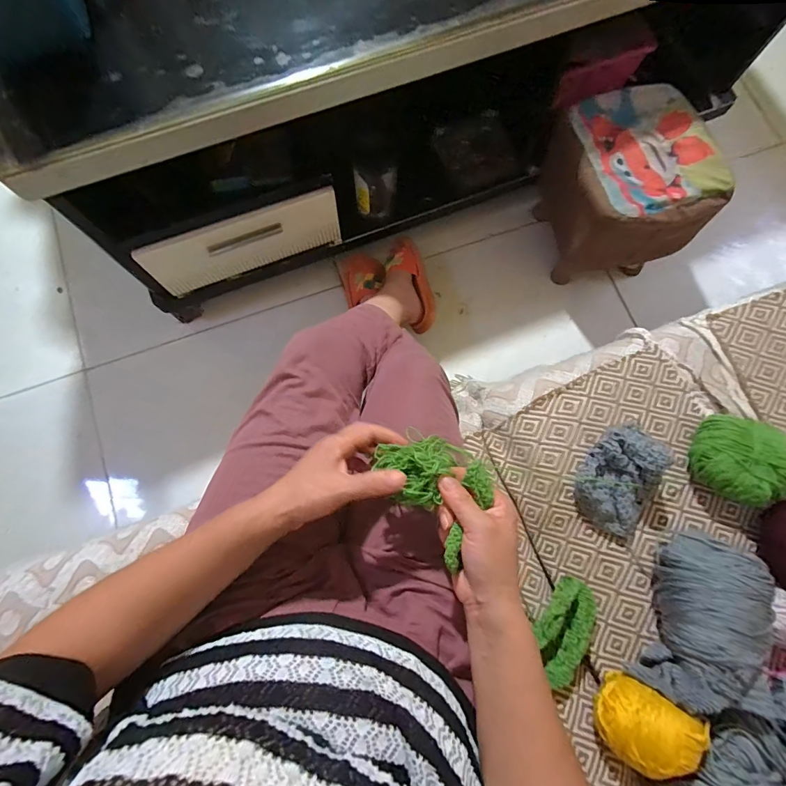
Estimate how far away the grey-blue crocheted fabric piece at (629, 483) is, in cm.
44.2
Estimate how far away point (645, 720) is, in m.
0.364
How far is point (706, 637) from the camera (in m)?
0.367
